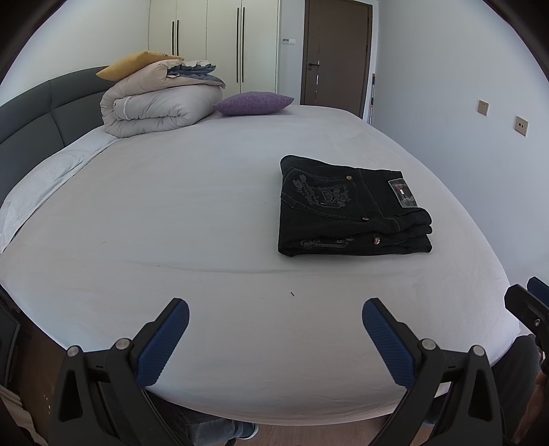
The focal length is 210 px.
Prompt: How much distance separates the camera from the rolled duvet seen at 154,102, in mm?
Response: 790

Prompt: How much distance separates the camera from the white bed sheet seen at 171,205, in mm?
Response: 380

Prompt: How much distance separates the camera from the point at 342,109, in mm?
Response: 2579

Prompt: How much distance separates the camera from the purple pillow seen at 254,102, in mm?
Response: 976

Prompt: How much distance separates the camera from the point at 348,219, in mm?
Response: 304

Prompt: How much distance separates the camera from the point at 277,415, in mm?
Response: 145

